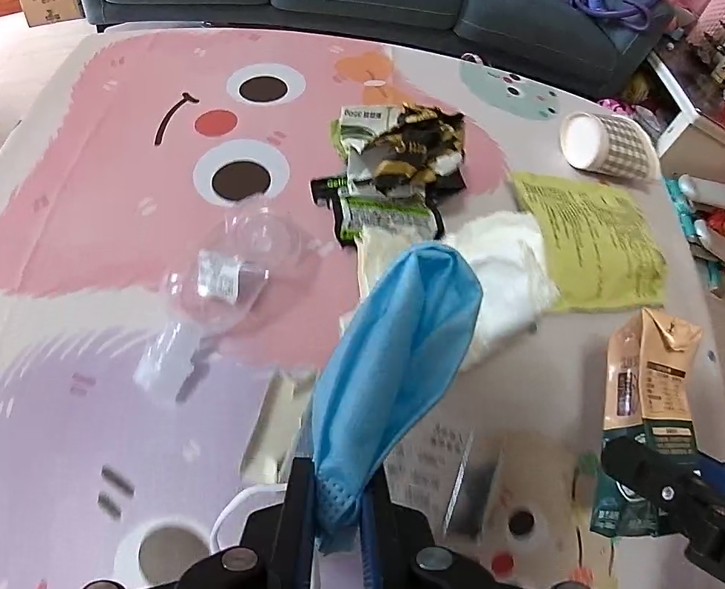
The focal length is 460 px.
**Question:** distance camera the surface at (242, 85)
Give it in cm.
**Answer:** Roughly 38.6 centimetres from the viewpoint.

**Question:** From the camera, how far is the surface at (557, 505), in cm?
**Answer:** Its depth is about 25.2 centimetres.

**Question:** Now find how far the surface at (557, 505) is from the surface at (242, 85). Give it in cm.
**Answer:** roughly 42.9 centimetres

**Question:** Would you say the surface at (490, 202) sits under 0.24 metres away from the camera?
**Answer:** no

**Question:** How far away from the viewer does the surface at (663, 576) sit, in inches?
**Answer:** 9.3 inches.

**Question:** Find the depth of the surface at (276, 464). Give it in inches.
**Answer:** The camera is 9.1 inches from the surface at (276, 464).

